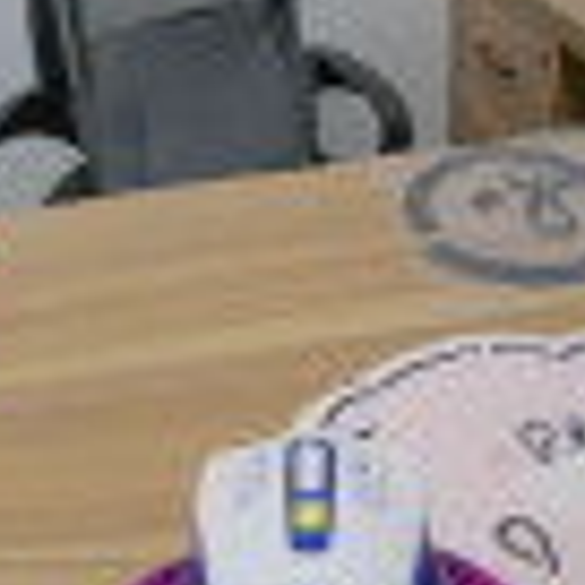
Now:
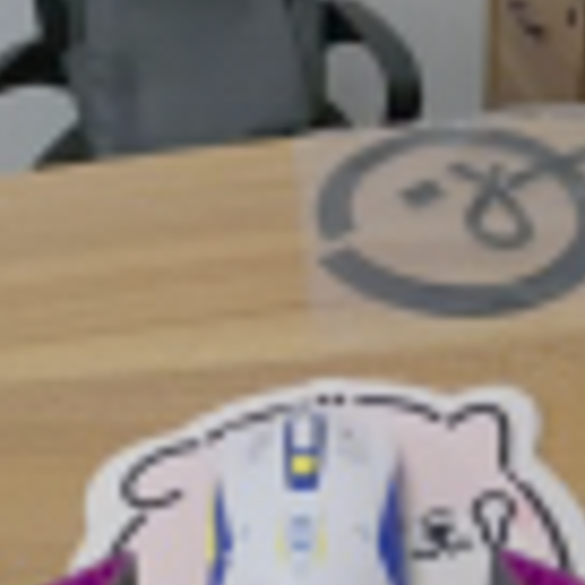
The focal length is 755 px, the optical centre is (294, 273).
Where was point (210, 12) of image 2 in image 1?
[212, 62]
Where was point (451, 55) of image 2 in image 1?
[408, 101]
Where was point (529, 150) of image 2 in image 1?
[558, 164]
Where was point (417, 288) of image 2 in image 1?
[504, 268]
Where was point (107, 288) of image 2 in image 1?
[243, 283]
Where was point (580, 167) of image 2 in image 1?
out of view
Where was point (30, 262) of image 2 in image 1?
[159, 267]
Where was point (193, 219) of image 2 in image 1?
[299, 227]
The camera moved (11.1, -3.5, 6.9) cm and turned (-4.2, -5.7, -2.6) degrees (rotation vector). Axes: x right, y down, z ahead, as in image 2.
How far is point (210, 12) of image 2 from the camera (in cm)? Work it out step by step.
Match in image 1: (212, 62)
Lens distortion: too large to triangulate
Estimated depth ≈ 95.1 cm
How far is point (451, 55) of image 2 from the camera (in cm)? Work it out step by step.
Match in image 1: (408, 101)
Lens distortion: too large to triangulate
Estimated depth ≈ 159.0 cm
